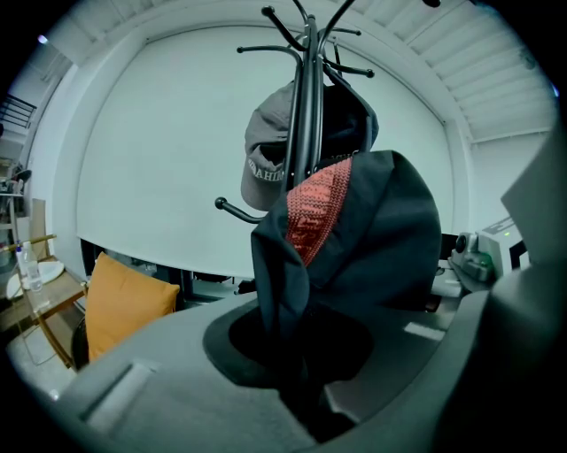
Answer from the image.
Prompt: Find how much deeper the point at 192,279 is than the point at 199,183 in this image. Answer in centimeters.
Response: around 32.1 centimeters

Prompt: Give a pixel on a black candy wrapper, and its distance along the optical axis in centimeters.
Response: black candy wrapper not found

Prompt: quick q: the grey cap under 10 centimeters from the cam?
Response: no

